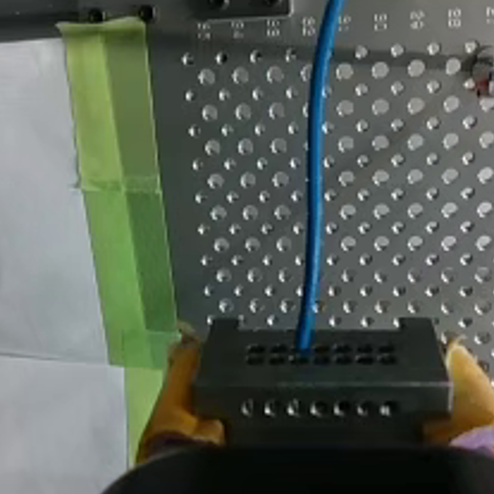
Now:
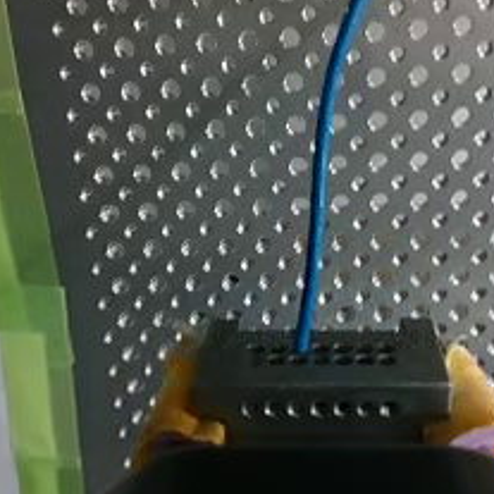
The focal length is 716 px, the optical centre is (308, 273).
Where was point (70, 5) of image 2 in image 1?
[204, 113]
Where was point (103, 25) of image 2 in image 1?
[230, 129]
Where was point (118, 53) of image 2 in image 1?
[240, 151]
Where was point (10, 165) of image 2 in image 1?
[146, 235]
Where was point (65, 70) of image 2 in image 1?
[197, 162]
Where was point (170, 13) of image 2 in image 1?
[284, 121]
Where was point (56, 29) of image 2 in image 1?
[191, 131]
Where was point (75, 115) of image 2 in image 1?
[201, 197]
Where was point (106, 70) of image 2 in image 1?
[229, 163]
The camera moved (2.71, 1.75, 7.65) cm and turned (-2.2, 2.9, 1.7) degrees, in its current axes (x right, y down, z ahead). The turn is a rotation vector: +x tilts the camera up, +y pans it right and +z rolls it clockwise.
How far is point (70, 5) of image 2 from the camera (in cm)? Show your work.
In image 1: (204, 113)
Lens distortion: small
Without the rotation = (204, 113) rotated by (2.2, -2.9, -1.7) degrees = (160, 86)
Shift in x = 160 - 70 = 90 px
Pixels from centre = 160 - 308 = -148 px
Depth = (focal length * move right - pixels from centre * move ahead) / shift = (716 * 2.71 - (-148) * 7.65) / 90 = (1940.36 - (-1132.2)) / 90 = 3072.56 / 90 = 34.1 cm
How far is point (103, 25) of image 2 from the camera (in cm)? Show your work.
In image 1: (230, 129)
Lens distortion: small
Without the rotation = (230, 129) rotated by (2.2, -2.9, -1.7) degrees = (188, 102)
Shift in x = 188 - 103 = 85 px
Pixels from centre = 188 - 308 = -120 px
Depth = (focal length * move right - pixels from centre * move ahead) / shift = (716 * 2.71 - (-120) * 7.65) / 85 = (1940.36 - (-918)) / 85 = 2858.36 / 85 = 33.6 cm
